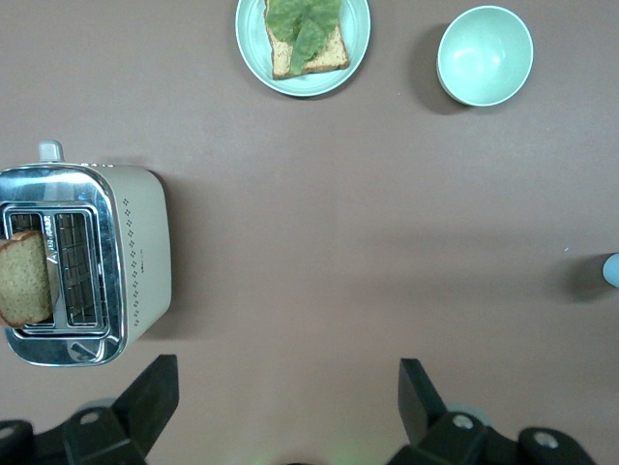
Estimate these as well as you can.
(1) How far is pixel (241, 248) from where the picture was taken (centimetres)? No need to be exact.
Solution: 62
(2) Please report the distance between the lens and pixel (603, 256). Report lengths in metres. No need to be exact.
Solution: 0.63
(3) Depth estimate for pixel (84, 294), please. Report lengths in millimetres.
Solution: 461
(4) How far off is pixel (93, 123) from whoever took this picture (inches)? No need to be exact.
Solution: 23
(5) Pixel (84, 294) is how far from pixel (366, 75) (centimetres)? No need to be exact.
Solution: 50
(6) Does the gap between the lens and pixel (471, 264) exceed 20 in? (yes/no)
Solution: Yes.
